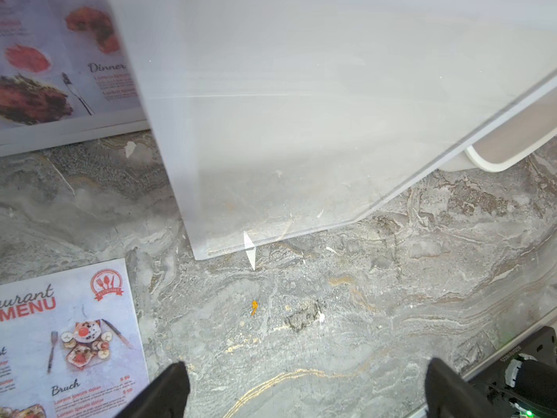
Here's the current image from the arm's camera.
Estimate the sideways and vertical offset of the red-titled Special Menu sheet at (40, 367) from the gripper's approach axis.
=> Left 0.191 m, down 0.086 m.
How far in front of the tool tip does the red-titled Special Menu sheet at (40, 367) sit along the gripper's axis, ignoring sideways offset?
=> 0.063 m.
